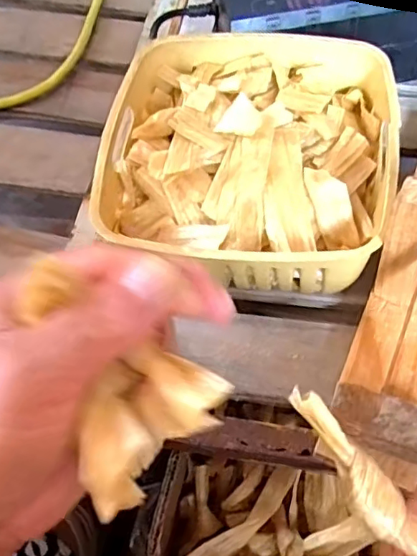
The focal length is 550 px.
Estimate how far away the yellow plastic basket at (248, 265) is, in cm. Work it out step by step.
Opposite edges: (95, 162), (398, 162)
Real size ≈ 21.2 cm
Apparent size = 398 − 95 = 303 px
Distance from the camera = focal length × real size / apparent size = 550 × 21.2 / 303 = 38.5 cm
